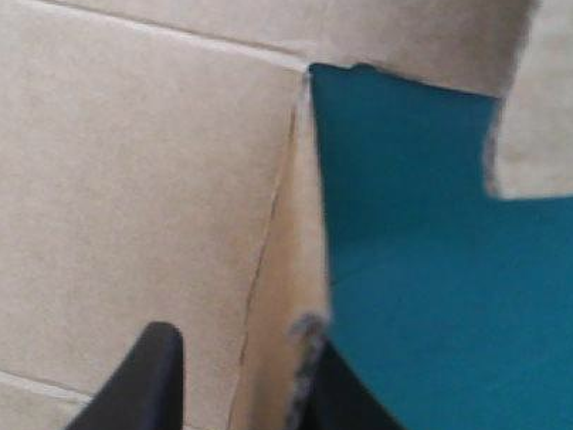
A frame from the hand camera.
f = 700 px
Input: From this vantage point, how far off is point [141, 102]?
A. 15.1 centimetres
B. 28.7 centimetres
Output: A
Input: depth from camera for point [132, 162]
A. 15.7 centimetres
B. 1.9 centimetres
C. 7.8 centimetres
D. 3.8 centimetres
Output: A
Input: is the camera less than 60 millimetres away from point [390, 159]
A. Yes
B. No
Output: B
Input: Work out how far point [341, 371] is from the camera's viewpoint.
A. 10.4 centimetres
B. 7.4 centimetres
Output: A
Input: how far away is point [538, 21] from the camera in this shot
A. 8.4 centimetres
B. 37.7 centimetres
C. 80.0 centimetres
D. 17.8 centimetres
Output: A
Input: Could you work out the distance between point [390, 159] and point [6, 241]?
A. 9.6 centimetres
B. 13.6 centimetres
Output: A
